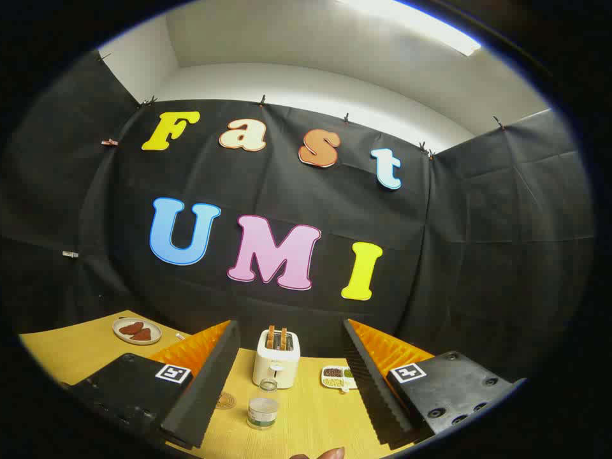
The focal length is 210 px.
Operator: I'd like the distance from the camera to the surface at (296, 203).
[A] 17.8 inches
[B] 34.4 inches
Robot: [B]
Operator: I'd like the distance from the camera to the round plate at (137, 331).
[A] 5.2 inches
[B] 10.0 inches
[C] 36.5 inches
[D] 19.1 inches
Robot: [D]
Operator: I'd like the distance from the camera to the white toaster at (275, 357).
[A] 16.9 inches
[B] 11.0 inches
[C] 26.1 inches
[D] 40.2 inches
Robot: [A]
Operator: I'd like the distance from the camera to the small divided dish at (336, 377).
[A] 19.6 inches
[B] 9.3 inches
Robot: [A]
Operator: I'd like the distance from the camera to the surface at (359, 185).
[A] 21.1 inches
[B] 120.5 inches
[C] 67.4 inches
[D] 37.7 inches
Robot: [D]
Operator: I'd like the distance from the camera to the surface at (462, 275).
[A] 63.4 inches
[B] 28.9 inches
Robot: [B]
